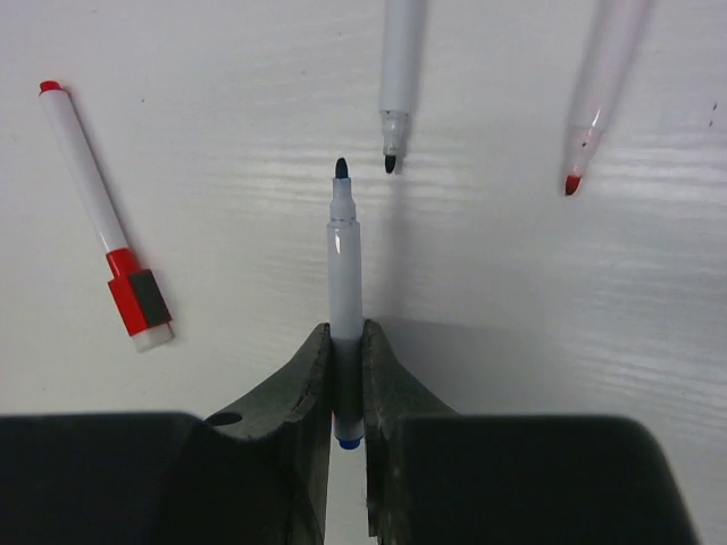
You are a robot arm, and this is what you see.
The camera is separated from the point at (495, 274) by 135 millimeters.
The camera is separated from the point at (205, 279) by 171 millimeters.
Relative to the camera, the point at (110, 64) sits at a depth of 167 millimeters.
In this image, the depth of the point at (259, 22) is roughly 145 millimeters.
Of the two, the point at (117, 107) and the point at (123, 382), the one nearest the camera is the point at (117, 107).
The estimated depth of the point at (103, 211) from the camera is 176 millimeters.
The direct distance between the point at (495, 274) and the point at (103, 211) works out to 151 millimeters.
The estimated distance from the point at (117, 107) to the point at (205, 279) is 74 millimeters.
